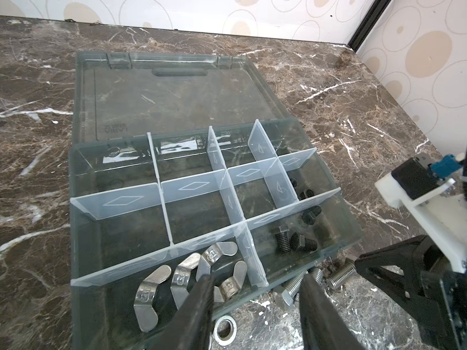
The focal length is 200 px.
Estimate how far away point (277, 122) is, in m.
0.32
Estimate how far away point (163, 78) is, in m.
0.35
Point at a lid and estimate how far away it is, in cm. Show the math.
Position in the image: (138, 92)
Opposite edges: (75, 97), (263, 78)
Size in the image = √((263 - 75)² + (97 - 78)²) = 189 px
Actual size ≈ 31.4 cm
Distance = focal length × actual size / size in the image = 200 × 31.4 / 189 = 33.2 cm
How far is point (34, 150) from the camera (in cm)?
23.8
